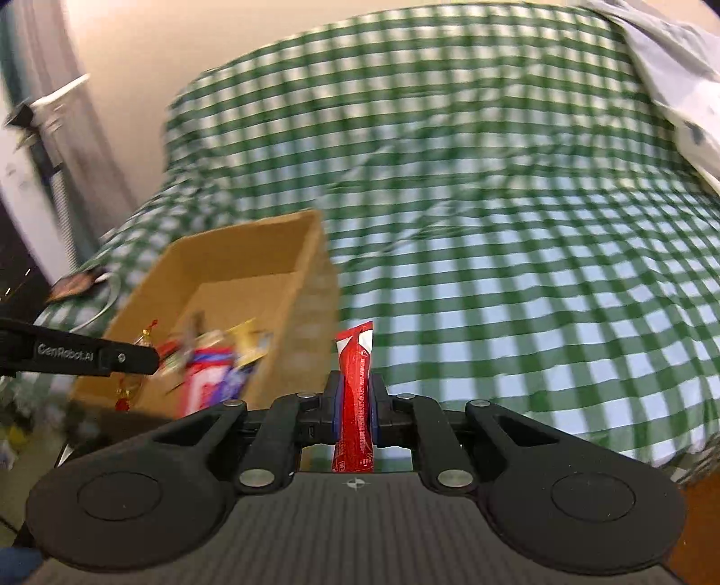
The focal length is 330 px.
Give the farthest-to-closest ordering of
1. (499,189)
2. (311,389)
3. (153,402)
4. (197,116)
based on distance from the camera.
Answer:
1. (197,116)
2. (499,189)
3. (153,402)
4. (311,389)

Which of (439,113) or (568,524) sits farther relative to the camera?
(439,113)

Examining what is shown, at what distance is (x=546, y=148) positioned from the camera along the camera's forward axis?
0.572 meters

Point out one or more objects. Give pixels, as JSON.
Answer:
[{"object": "red stick", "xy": [356, 383]}]

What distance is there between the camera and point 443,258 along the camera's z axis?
513mm

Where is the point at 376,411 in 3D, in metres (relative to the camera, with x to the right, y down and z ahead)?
(0.006, 0.034, 0.099)

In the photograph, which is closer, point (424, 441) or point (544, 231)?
point (424, 441)

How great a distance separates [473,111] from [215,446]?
711mm

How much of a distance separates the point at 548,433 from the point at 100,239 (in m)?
1.141

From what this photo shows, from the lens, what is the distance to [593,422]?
0.256 m

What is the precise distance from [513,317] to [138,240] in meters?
0.650

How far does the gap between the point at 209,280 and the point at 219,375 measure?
261mm

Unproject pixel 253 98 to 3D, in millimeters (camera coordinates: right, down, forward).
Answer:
(-237, -462, 644)

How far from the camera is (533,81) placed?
1.741 feet

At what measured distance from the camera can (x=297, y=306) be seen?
1.117 feet

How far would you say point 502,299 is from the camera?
0.420 metres

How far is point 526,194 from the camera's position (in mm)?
591

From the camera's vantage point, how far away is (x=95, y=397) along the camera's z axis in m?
0.319
